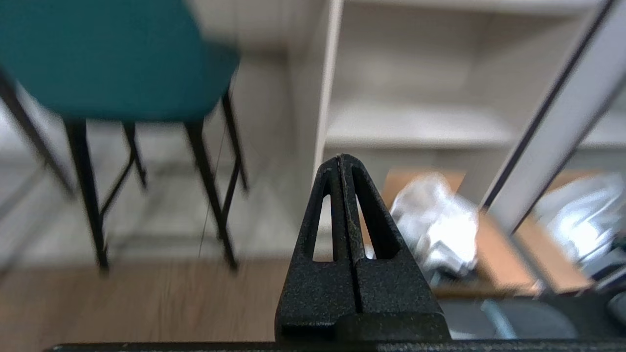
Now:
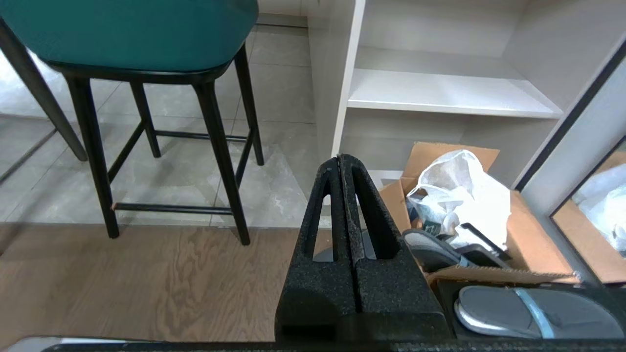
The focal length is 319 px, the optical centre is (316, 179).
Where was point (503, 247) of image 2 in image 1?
[473, 262]
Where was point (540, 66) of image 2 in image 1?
[495, 97]
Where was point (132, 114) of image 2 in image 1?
[119, 151]
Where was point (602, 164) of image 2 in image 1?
[552, 181]
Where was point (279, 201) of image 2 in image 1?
[266, 228]
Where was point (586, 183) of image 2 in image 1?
[541, 200]
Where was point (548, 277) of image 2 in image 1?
[511, 287]
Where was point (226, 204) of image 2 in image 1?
[214, 232]
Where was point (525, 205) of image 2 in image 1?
[491, 221]
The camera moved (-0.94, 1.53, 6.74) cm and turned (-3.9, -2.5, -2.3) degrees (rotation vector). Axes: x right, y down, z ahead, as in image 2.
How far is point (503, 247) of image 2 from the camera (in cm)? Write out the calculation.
Same point in image 1: (473, 262)
Lens distortion: small
Without the rotation = (473, 262) rotated by (3.9, 2.5, 2.3) degrees = (485, 247)
Parallax in x = 485 - 503 = -18 px
Pixels from centre = 485 - 316 = 169 px
Depth = (focal length · move right - pixels from centre · move ahead) / parallax = (319 · (-0.94) - 169 · 6.74) / (-18) = (-299.86 - 1139.06) / (-18) = -1438.92 / (-18) = 79.9 cm
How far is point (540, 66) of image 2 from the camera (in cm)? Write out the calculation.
Same point in image 1: (495, 97)
Lens distortion: small
Without the rotation = (495, 97) rotated by (3.9, 2.5, 2.3) degrees = (521, 79)
Parallax in x = 521 - 540 = -19 px
Pixels from centre = 521 - 316 = 205 px
Depth = (focal length · move right - pixels from centre · move ahead) / parallax = (319 · (-0.94) - 205 · 6.74) / (-19) = (-299.86 - 1381.7) / (-19) = -1681.56 / (-19) = 88.5 cm
